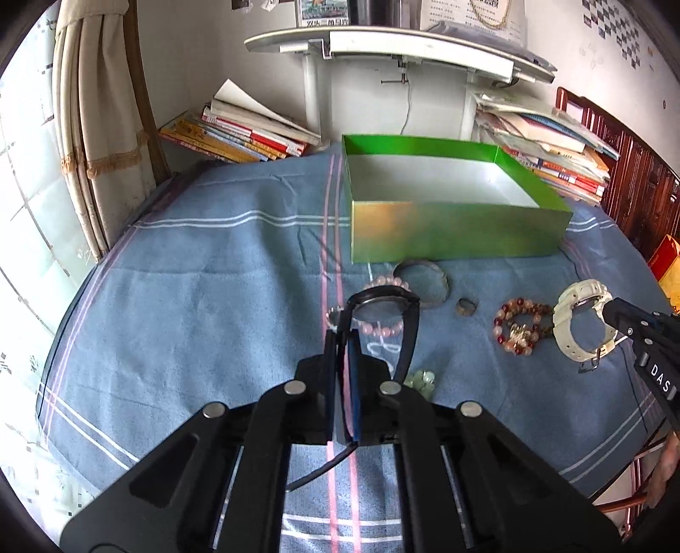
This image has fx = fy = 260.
From the viewpoint of this shot, is the black watch near <382, 297> under 7.6 centimetres away? no
Estimate how far the white desk pedestal near <314, 98> lies from the open green box near <446, 212> in the physical scene. Measure in centimeters. Leave out the unit. 39.9
How far does the camera sit from point <487, 178>, in centimeters? Leave out the unit. 38.9
Does the white desk pedestal near <314, 98> lie beyond 90 centimetres of the camera? no
How much further from the camera does point <186, 178> appear to be than point <416, 364>, in centimeters? Leave out the unit. 26.4
Determine whether the open green box near <446, 212> is located at a distance greater than 50 centimetres from the camera. no
